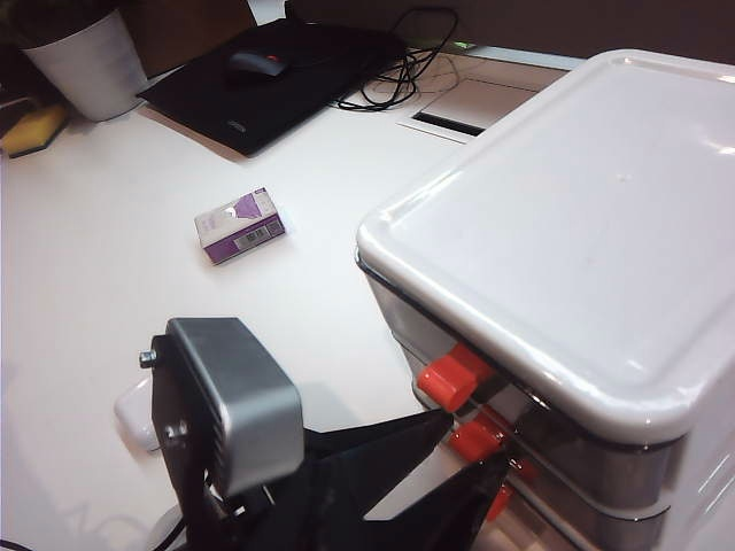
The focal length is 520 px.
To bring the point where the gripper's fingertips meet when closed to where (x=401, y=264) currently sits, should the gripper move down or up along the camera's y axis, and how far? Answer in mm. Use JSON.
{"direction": "up", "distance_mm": 40}

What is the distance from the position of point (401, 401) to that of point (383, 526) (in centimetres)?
15.6

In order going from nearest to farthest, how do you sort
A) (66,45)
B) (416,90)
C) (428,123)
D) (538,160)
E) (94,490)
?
(538,160) < (94,490) < (428,123) < (416,90) < (66,45)

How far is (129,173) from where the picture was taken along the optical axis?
0.693 meters

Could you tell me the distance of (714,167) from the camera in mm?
180

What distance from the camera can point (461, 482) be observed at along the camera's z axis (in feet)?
0.659

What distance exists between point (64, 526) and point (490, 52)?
2.118 ft

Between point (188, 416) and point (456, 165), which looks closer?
point (188, 416)

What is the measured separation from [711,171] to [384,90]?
538 millimetres

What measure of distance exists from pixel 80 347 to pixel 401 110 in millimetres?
418

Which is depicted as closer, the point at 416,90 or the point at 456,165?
the point at 456,165

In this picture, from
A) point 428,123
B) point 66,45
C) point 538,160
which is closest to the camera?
point 538,160

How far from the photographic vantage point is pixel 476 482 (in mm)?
202

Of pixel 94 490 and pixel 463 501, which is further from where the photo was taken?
pixel 94 490

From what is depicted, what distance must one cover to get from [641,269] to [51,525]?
0.378 metres

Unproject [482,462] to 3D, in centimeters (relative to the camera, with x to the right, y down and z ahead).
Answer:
(4.3, 7.5, 20.9)

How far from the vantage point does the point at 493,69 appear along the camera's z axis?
62.8 centimetres

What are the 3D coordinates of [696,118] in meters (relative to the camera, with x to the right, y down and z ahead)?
(0.124, -0.060, 0.202)

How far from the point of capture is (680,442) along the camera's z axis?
0.433ft

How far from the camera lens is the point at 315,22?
87.0cm

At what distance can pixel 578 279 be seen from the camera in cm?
16.0

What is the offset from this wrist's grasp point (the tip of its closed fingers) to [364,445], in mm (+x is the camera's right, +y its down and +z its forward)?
(5, 35, 123)

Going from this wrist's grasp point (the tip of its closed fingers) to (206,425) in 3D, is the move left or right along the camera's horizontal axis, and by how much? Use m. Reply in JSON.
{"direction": "left", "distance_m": 0.034}

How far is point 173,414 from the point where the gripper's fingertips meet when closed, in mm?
61

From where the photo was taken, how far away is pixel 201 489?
138mm

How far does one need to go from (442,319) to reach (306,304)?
0.263m

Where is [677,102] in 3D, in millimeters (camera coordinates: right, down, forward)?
(123, -69, 212)
